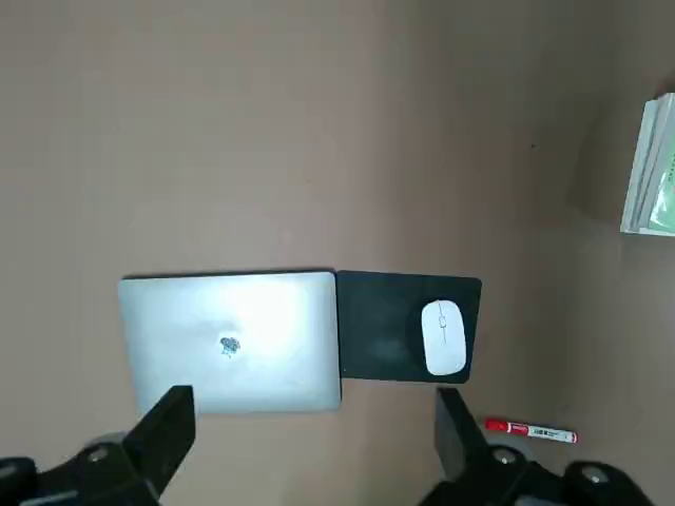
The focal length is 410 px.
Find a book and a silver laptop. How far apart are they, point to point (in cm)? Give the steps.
Book: pixel (650, 195), depth ~ 51.6 cm
Silver laptop: pixel (247, 337), depth ~ 58.3 cm
Gap in the image plane ~ 56.1 cm
Depth gap = 58.3 - 51.6 = 6.7 cm
Total distance = sqrt(gap in the image plane**2 + depth gap**2) = sqrt(56.1**2 + 6.7**2) = 56.5 cm
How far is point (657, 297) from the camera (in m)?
0.585
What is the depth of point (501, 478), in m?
0.087
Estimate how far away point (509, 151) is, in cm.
54.4
